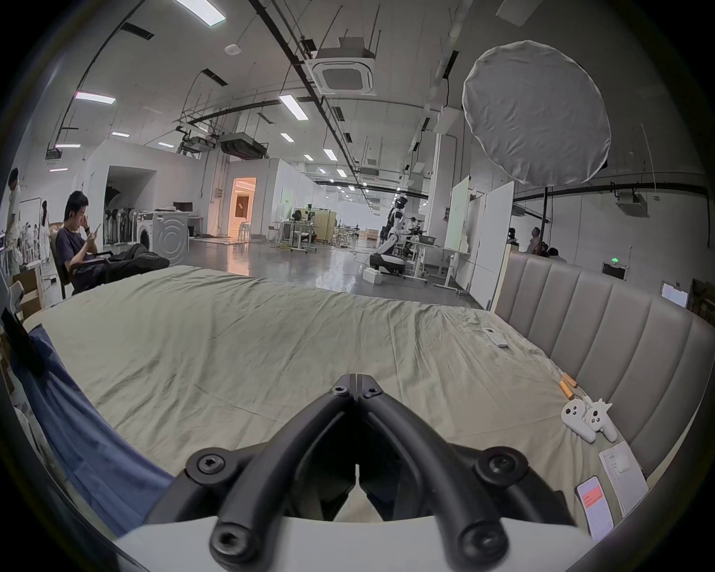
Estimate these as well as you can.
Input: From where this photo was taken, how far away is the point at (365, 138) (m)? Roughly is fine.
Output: About 6.6 m.
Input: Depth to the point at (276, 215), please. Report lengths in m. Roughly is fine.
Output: About 6.8 m.
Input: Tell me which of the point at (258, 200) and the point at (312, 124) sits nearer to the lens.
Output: The point at (312, 124).
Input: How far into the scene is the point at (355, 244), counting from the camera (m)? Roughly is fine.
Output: About 7.1 m.
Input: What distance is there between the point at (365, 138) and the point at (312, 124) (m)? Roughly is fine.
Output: About 2.0 m.
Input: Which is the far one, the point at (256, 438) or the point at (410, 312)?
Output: The point at (410, 312).
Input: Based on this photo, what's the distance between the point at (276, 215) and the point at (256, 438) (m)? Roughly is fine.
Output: About 7.6 m.
